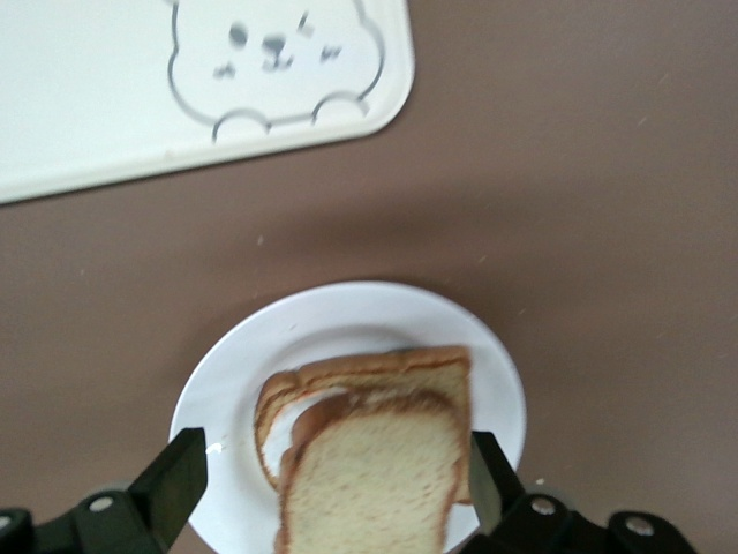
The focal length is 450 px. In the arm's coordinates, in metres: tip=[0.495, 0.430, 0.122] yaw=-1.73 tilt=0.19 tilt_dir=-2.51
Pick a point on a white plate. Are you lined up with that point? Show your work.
White plate: at (344, 317)
Where the gripper would land: (326, 332)
Error right in the image ≈ 0.012 m
Error up in the image ≈ 0.010 m
Image right, in the arm's axes = (cos(yaw), sin(yaw)) = (cos(-1.73), sin(-1.73)) = (-0.159, -0.987)
Image up, in the arm's axes = (-sin(yaw), cos(yaw)) = (0.987, -0.159)
Move = error right × image right + error up × image up = 0.012 × (-0.159, -0.987) + 0.010 × (0.987, -0.159) = (0.008, -0.013) m
Goal = tip + move = (0.495, 0.430) + (0.008, -0.013) = (0.503, 0.417) m
Length of the move = √(0.008² + (-0.013)²) = 0.015 m
Lined up (within 0.02 m)? 0.015 < 0.02, so yes
